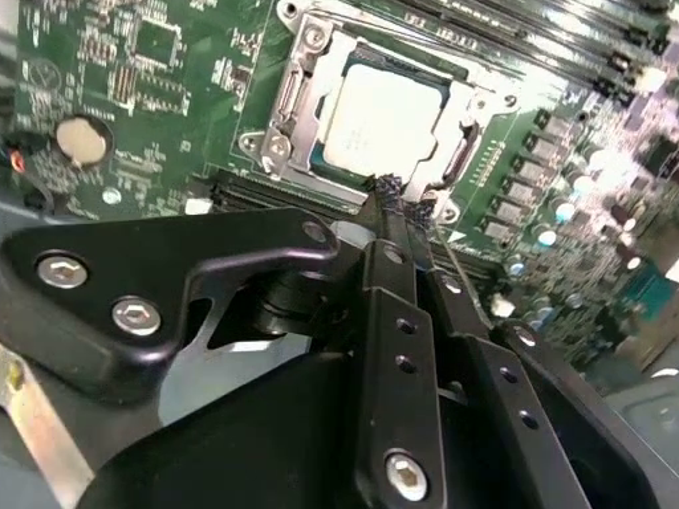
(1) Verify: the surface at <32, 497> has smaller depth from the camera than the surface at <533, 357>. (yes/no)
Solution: no
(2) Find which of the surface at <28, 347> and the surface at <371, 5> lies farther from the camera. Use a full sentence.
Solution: From the camera's viewpoint, the farther of the surface at <28, 347> and the surface at <371, 5> is the surface at <371, 5>.
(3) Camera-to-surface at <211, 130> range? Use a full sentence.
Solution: Looking through the camera, the surface at <211, 130> is about 22.2 cm away.
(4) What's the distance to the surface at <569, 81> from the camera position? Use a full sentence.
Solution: The camera is separated from the surface at <569, 81> by 20.6 cm.
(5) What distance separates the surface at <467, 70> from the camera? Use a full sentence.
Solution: The distance from the camera to the surface at <467, 70> is 20.5 cm.
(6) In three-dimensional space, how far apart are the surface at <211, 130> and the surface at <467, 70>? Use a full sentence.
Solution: The estimated distance from the surface at <467, 70> to the surface at <211, 130> is 10.7 cm.
